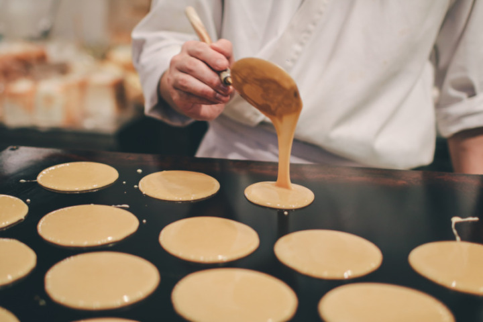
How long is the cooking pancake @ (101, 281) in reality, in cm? 10.7cm.
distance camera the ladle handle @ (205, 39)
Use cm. 72.4cm.
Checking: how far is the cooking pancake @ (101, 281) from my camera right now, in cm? 55.1cm.
